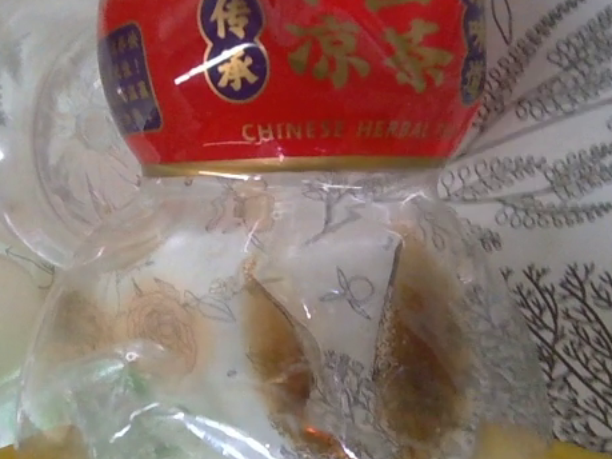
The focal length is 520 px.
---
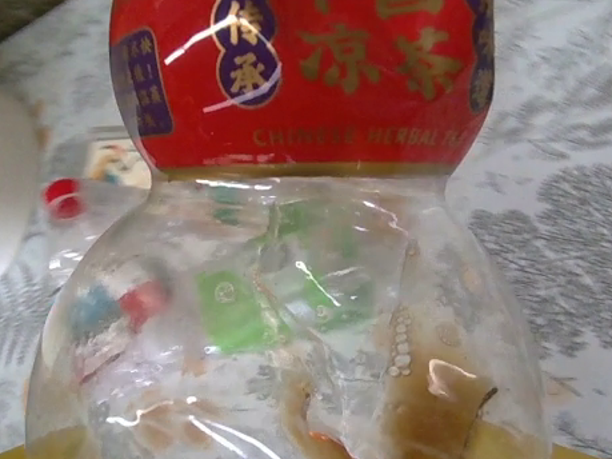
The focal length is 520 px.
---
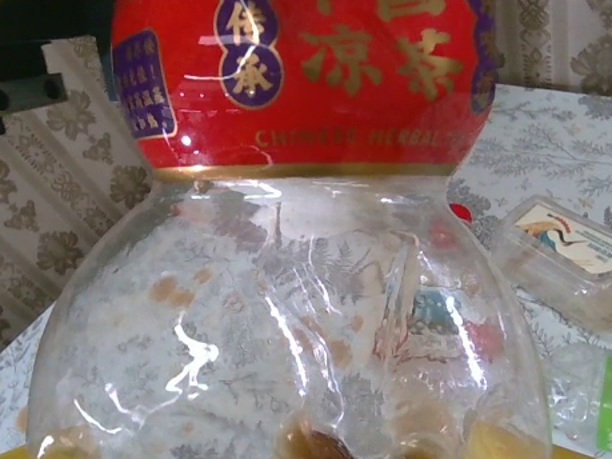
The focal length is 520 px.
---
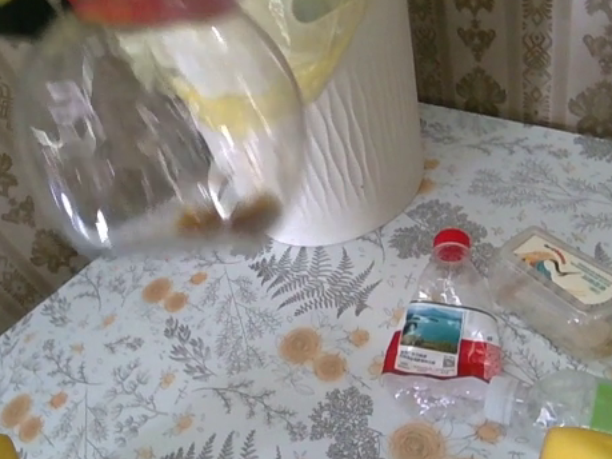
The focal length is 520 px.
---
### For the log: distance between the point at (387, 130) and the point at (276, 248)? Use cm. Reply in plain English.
About 18.8cm apart.

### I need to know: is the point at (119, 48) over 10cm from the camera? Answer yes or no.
Yes

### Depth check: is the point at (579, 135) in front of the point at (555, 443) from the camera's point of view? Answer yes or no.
No

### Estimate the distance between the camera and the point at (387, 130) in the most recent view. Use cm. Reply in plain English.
Looks like 51.0cm.

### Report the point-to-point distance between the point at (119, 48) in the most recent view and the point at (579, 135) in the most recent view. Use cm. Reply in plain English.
About 57.6cm.

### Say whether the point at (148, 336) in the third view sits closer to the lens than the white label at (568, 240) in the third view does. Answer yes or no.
Yes

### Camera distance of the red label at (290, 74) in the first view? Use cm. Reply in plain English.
6.8cm.

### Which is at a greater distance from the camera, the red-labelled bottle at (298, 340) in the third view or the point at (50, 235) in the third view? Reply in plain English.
The point at (50, 235) in the third view is the more distant one.

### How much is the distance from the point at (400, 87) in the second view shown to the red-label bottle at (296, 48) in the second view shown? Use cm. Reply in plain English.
About 1.5cm.

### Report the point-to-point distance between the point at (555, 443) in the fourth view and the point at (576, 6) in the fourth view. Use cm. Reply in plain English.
Close to 54.8cm.

